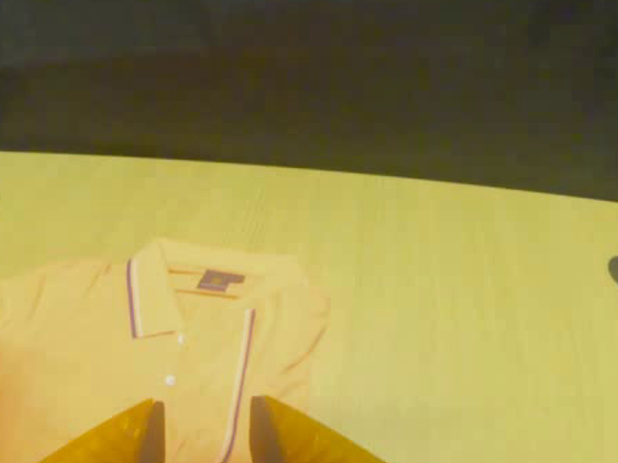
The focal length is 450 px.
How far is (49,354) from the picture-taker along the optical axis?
31.9 centimetres

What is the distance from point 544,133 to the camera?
47.0cm

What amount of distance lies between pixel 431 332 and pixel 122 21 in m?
0.501

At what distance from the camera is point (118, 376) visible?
311mm

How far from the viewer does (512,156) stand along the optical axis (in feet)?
1.658

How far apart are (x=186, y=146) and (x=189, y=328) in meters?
0.312

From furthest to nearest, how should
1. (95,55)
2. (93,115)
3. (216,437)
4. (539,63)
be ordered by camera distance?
(93,115), (95,55), (539,63), (216,437)

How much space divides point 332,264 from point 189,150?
279mm

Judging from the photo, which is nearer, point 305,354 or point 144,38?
point 305,354

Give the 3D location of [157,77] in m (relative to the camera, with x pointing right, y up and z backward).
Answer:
(-0.177, 0.217, -0.484)

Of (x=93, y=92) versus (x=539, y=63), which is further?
(x=93, y=92)

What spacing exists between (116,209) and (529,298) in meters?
0.476

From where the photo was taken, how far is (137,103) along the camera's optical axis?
0.515m

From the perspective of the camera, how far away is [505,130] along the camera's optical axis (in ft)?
1.573

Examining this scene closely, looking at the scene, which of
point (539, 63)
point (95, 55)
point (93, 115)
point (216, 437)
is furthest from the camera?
point (93, 115)

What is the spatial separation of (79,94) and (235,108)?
0.740 ft

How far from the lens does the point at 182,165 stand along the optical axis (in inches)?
22.43

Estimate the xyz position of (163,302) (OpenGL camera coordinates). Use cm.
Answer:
(-12.9, -7.4, -37.4)

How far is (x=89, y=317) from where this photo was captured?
1.157ft

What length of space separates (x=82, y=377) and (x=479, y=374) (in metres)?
0.327

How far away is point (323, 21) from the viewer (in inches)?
16.23

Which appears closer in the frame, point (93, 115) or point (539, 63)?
point (539, 63)

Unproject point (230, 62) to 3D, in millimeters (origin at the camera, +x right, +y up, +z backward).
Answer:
(-81, 219, -460)
